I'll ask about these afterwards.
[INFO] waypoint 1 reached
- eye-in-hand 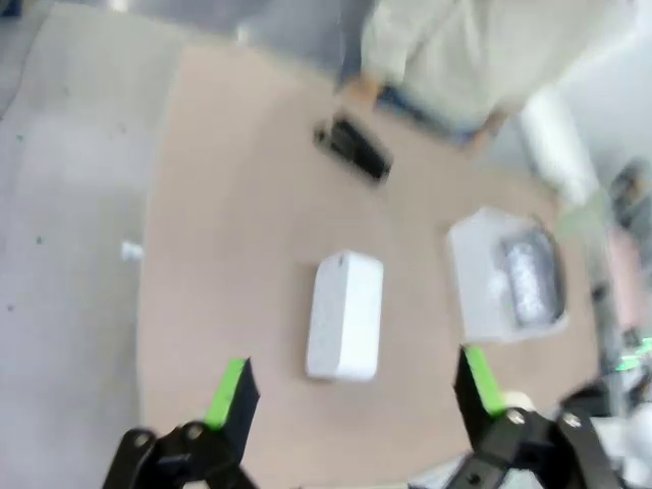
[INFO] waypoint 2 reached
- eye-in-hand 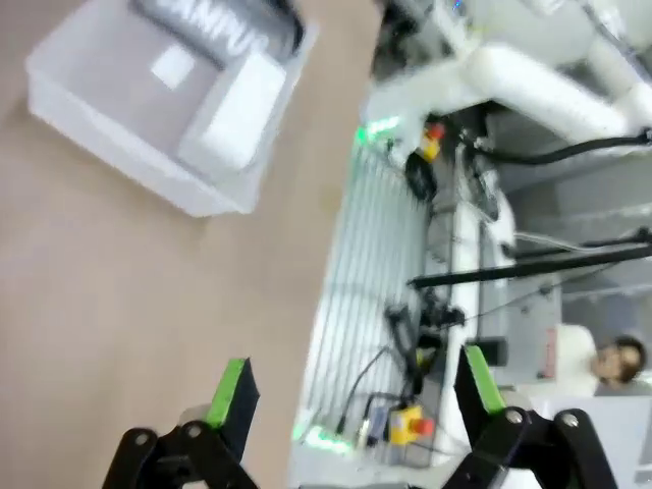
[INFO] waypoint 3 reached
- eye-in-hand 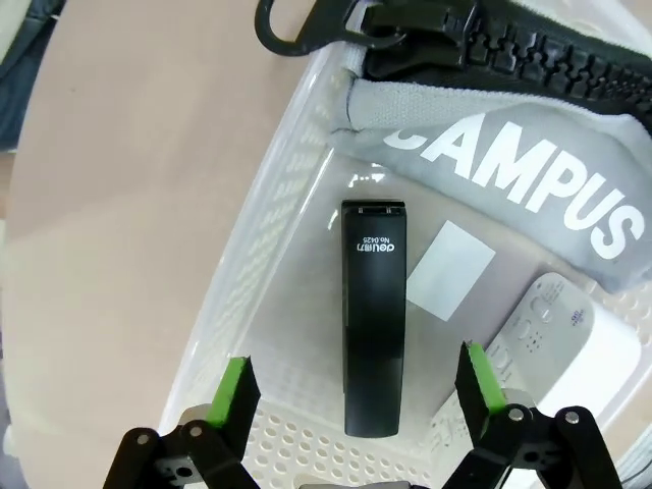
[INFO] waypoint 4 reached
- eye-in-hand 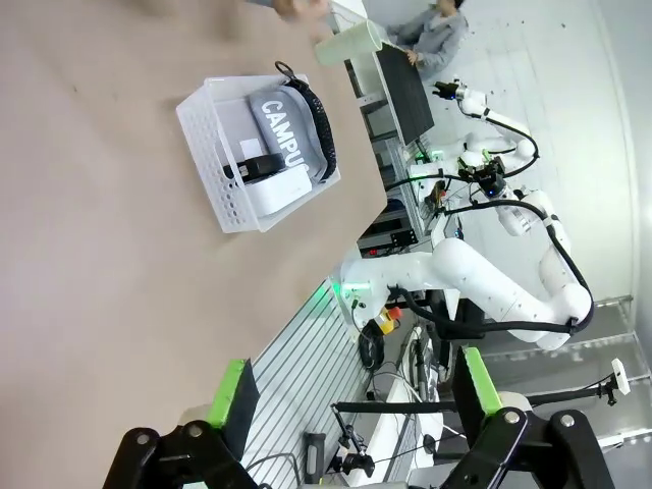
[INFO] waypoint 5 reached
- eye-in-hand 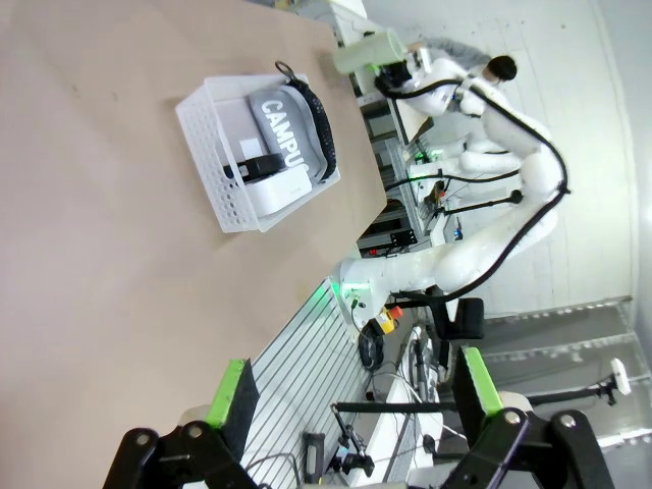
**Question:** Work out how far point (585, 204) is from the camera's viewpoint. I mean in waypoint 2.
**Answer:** 76.8 inches

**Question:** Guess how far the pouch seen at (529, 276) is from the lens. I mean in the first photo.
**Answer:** 26.1 inches

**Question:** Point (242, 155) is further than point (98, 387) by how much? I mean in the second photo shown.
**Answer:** 2.5 inches

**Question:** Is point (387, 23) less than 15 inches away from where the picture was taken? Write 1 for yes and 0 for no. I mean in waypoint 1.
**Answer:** 0

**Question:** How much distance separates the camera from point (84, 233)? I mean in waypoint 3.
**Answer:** 8.6 inches

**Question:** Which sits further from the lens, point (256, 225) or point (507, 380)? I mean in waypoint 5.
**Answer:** Point (507, 380)

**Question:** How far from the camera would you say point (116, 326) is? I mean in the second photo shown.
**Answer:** 10.4 inches

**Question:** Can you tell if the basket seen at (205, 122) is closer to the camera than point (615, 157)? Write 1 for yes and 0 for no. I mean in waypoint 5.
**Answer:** 1

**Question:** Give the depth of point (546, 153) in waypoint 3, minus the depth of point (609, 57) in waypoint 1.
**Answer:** -61.7 inches

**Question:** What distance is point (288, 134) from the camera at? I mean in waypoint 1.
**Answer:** 19.0 inches

